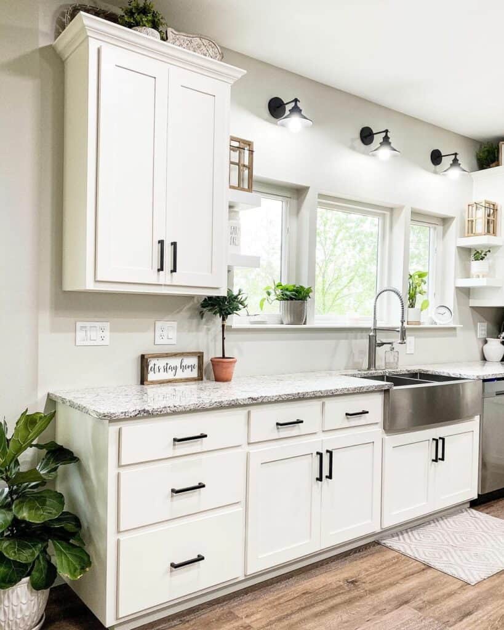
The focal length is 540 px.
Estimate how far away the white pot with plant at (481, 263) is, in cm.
417.6
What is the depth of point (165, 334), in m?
2.674
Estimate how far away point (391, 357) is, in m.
3.512
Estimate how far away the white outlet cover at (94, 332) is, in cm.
245.3
